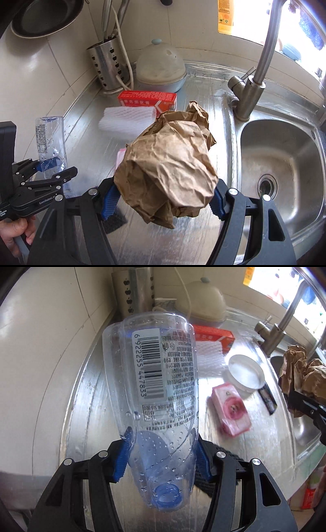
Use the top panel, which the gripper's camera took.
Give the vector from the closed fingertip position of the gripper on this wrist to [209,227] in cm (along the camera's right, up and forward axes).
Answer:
(7.6, -11.0, 2.3)

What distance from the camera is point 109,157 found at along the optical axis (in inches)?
9.54

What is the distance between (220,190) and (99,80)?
413mm

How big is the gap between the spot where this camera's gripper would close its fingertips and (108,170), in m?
0.146

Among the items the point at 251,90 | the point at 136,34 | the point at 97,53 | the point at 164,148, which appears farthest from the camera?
the point at 136,34

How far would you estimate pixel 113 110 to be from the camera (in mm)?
283

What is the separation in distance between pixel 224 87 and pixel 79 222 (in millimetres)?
501

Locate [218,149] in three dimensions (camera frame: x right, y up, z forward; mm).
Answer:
(112, -28, 227)

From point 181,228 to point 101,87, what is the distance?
47.2 centimetres

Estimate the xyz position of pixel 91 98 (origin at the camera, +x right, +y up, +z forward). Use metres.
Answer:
(-0.232, 0.122, 0.364)

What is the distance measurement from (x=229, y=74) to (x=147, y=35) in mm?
286

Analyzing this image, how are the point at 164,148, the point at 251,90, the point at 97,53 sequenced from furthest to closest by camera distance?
the point at 97,53, the point at 251,90, the point at 164,148

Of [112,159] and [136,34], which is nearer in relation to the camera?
[112,159]

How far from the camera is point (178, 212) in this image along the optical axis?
0.063 metres

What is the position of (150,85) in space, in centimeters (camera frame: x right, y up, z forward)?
(-2.5, 11.9, 28.5)

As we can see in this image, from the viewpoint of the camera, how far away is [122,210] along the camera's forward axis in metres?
0.182

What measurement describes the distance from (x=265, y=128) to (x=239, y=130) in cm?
14.2

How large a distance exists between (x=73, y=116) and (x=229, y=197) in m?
0.397

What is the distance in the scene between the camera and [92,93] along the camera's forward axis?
361 mm

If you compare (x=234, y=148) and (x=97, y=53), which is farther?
(x=97, y=53)

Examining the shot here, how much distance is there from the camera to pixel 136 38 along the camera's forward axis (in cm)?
30.7

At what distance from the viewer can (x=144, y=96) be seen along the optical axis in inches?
10.69

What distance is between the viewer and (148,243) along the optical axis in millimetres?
147

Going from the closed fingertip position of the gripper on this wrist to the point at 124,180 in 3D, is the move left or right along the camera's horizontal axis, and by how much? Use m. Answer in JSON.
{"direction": "left", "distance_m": 0.023}

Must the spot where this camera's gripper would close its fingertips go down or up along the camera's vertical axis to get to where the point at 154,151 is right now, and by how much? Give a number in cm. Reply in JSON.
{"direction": "up", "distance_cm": 2.8}

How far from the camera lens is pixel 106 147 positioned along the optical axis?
0.258 metres
